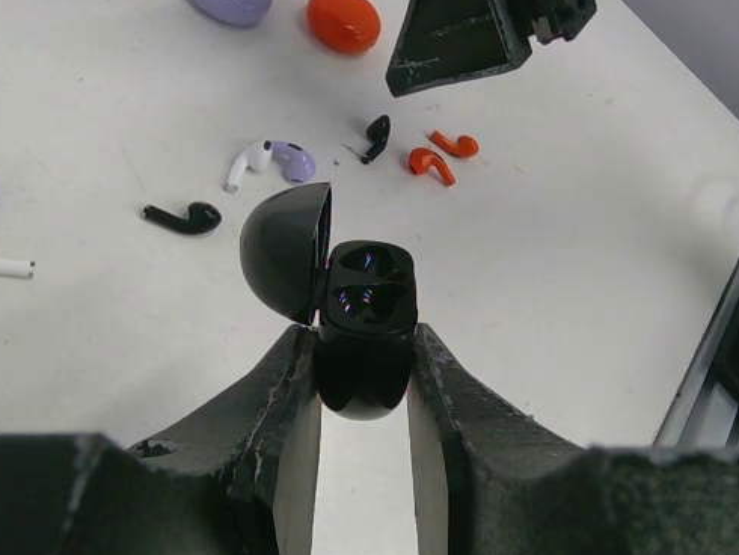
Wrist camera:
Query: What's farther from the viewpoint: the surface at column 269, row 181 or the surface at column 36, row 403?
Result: The surface at column 269, row 181
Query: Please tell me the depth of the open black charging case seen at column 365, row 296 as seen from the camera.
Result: Approximately 12.2 centimetres
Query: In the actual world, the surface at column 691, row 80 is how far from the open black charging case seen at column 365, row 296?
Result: Approximately 64.7 centimetres
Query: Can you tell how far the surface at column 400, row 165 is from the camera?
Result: Approximately 34.7 centimetres
